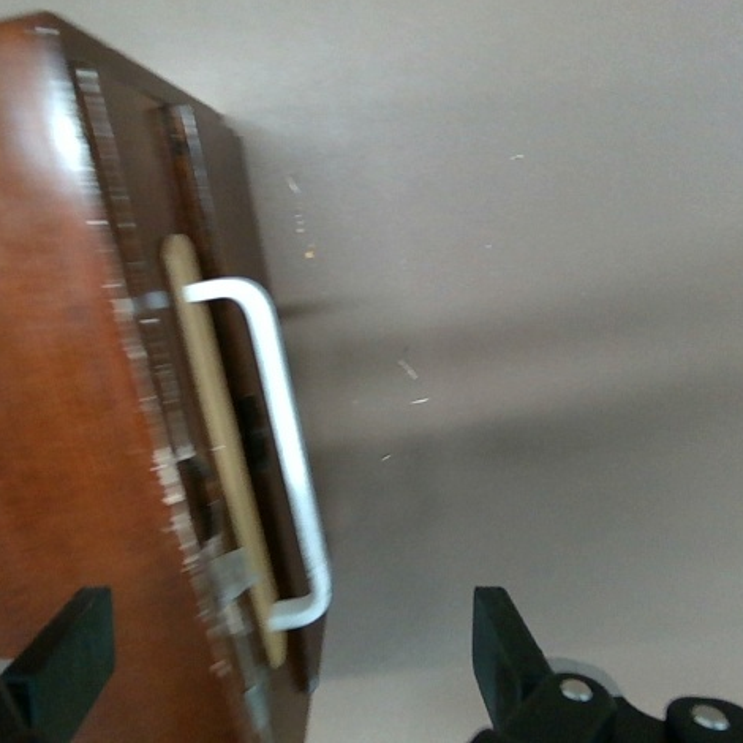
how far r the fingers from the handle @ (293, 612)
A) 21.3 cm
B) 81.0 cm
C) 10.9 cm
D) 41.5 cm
C)
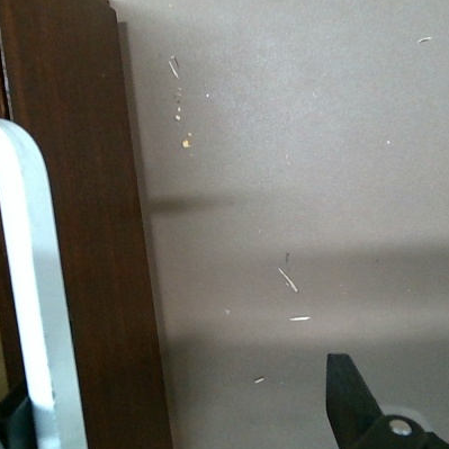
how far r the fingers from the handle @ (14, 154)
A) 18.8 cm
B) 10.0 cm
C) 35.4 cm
B)
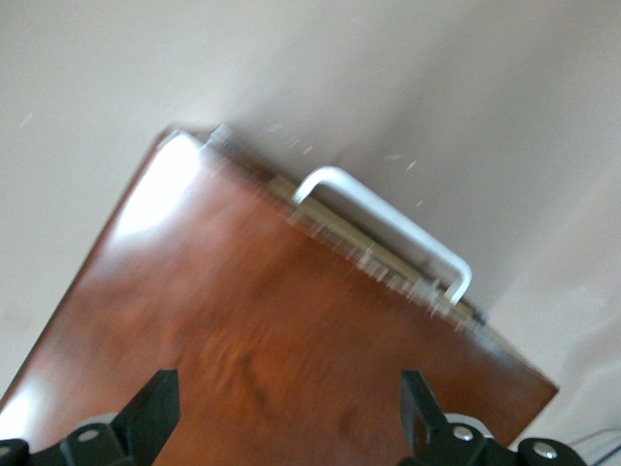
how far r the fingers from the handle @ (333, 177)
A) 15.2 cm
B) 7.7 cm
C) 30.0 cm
C)
